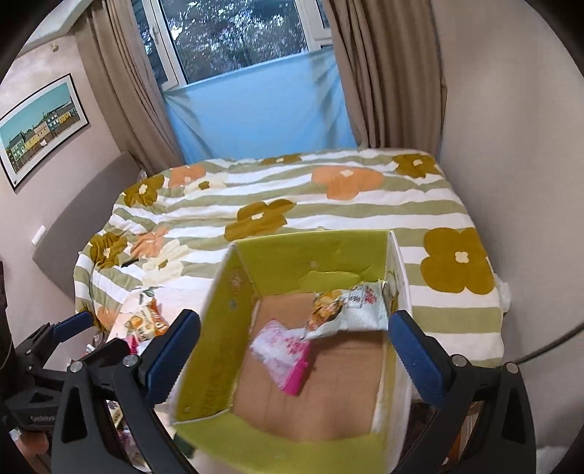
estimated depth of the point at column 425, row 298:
47.6 centimetres.
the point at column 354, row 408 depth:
22.7 centimetres.
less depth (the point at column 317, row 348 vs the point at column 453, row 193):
The point at column 317, row 348.
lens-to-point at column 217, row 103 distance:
109.5 centimetres.
